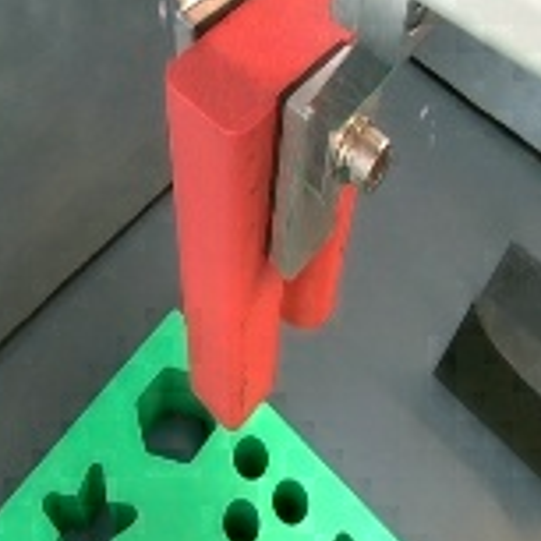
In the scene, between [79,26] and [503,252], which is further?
[503,252]

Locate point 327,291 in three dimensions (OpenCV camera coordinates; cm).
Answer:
(2.0, 0.6, 20.1)

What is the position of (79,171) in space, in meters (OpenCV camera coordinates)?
(-0.155, -0.060, 0.441)

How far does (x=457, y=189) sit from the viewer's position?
1.785 ft

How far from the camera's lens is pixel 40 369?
40.6cm

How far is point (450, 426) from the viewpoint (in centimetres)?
42.6

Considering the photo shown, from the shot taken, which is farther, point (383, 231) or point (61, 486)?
point (383, 231)

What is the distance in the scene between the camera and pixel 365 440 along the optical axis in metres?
0.41

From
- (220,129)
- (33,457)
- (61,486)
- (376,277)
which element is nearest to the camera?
(220,129)

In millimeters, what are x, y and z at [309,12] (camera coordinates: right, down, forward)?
(9, -46, 136)

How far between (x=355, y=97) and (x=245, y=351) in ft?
0.23

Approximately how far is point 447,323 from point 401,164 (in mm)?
138

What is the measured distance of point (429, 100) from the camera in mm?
599

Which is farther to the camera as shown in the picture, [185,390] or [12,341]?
[12,341]

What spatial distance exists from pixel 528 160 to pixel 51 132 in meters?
0.45

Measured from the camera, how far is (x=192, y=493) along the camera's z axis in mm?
327

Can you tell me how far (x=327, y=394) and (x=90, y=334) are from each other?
0.19 meters

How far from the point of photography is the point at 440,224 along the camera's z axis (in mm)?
521

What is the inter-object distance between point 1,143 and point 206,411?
0.21 metres

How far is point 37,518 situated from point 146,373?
95 millimetres

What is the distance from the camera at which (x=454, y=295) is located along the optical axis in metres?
0.48

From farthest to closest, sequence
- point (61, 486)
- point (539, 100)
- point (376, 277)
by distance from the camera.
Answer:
point (539, 100) > point (376, 277) > point (61, 486)

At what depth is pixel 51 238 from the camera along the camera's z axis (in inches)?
16.86
